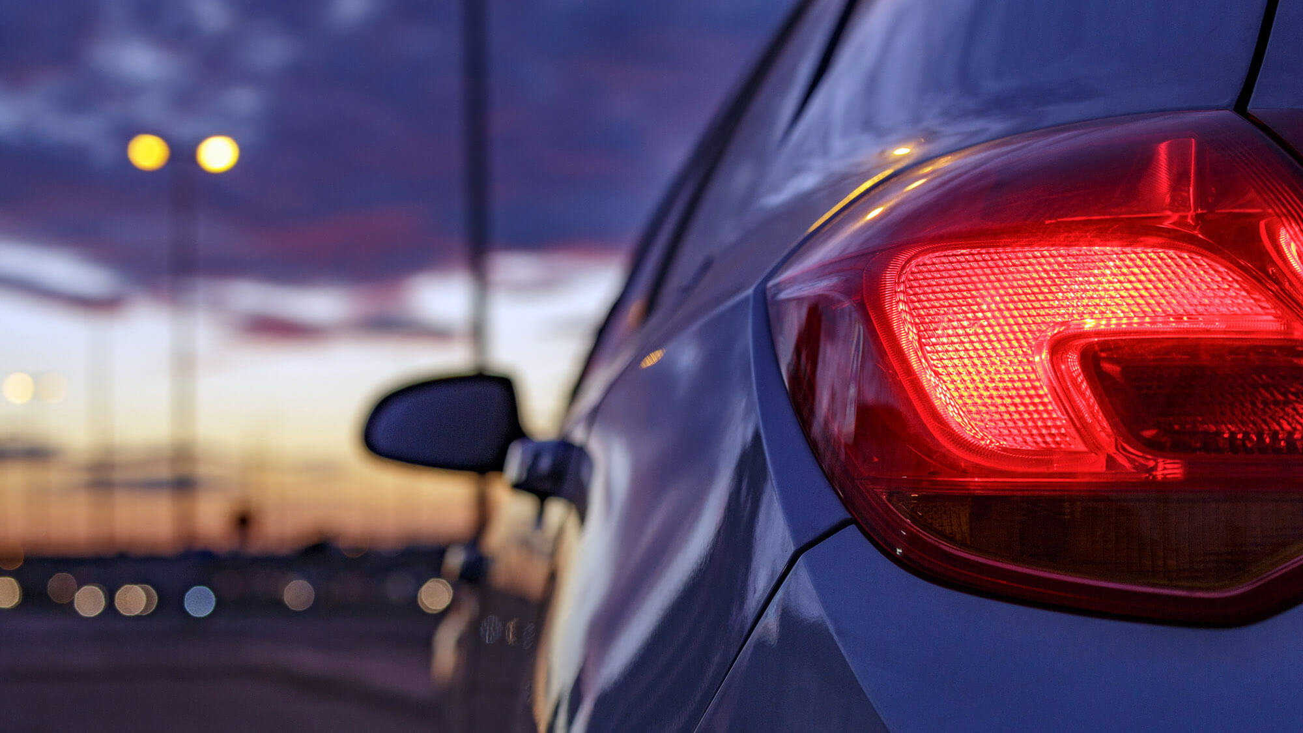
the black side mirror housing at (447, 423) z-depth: 2.60m
